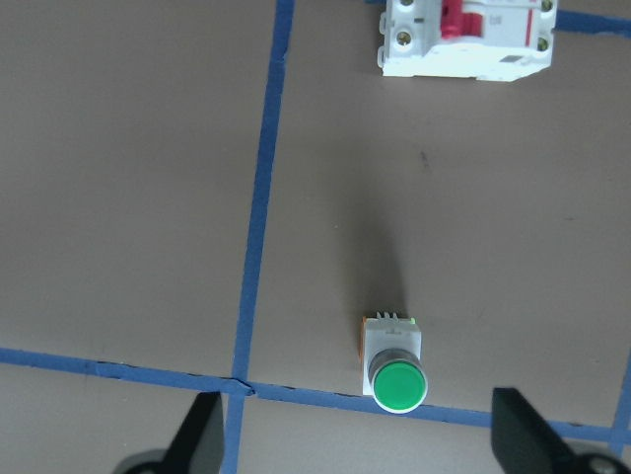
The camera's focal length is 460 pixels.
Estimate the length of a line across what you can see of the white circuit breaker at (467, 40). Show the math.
Actual size ~ 8.0 cm
Endpoints: (383, 40), (553, 40)
Apparent size = 553 - 383 = 170 px
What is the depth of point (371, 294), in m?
0.277
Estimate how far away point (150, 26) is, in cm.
26.0
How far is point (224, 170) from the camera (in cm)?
26.9
